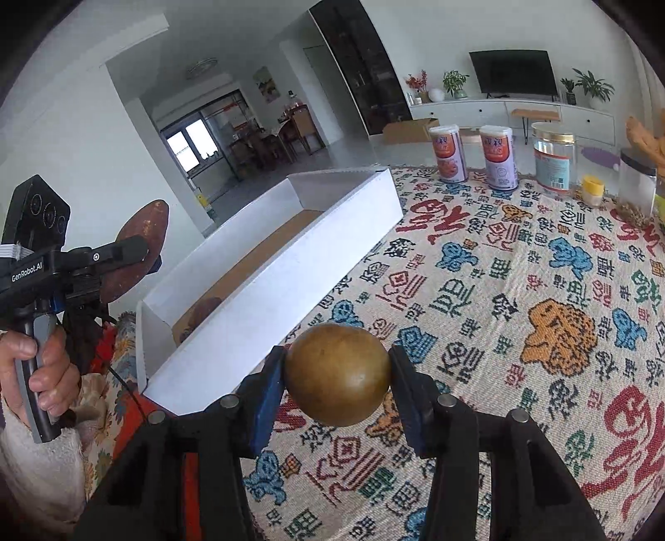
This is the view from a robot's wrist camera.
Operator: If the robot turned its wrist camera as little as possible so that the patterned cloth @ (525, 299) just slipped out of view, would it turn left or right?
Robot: Left
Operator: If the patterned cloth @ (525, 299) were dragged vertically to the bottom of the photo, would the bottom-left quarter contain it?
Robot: No
